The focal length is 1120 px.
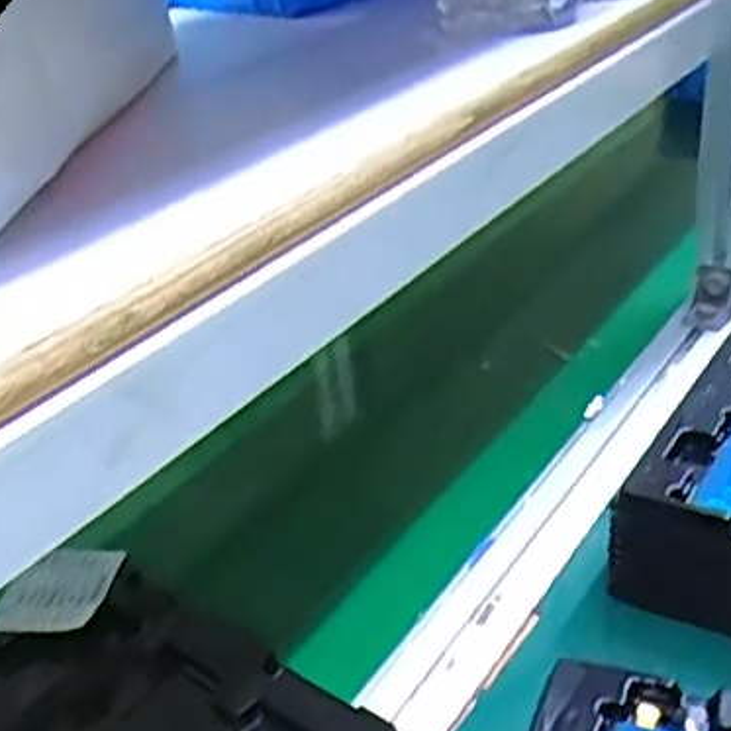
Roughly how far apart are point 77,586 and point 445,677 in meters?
0.186

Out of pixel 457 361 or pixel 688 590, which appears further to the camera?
pixel 457 361

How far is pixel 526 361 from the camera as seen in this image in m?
0.733

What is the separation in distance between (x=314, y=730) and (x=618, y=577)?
0.539 feet

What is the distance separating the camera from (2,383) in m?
0.288

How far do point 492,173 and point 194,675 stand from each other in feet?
1.252

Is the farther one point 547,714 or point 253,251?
point 547,714

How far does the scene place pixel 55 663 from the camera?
1.676 ft

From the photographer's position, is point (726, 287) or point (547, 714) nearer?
point (547, 714)

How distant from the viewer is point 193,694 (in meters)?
0.486

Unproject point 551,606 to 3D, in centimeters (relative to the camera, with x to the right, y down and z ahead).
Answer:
(8.9, 11.5, 53.1)

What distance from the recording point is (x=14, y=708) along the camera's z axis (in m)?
0.491

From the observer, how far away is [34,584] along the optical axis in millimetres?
557

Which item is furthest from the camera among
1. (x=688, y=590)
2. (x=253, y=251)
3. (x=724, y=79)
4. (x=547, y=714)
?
(x=724, y=79)

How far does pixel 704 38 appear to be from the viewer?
0.684 meters

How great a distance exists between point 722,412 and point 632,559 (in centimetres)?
9.6

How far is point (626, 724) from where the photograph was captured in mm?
447

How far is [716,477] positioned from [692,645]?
0.080 m

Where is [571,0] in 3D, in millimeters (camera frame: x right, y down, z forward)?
(106, -187, 570)

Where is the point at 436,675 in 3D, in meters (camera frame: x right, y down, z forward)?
(0.032, 0.139, 0.501)

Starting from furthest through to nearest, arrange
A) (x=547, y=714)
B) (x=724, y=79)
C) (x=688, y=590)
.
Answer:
(x=724, y=79) > (x=688, y=590) > (x=547, y=714)

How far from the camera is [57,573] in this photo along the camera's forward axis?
560 mm

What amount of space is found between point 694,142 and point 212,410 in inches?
14.62
